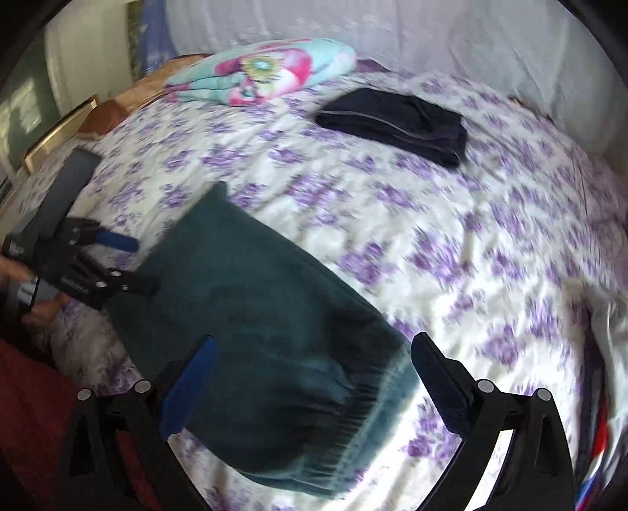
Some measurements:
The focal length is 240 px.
Find the depth of the point at [302, 195]. A rough figure will do.
Answer: 27 centimetres.
How do the point at [415, 77] and the point at [305, 297] compare, which is closer to the camera?
Answer: The point at [305, 297].
Report the depth value at the point at [278, 316]. A rough figure will do.
Answer: 18 centimetres.
From the camera, how far is the point at [276, 366]? A rough figure will do.
Answer: 16 centimetres.
Okay, how far behind the point at [399, 253] does the point at [282, 155] sit? A rough figure will do.
Answer: 9 centimetres.
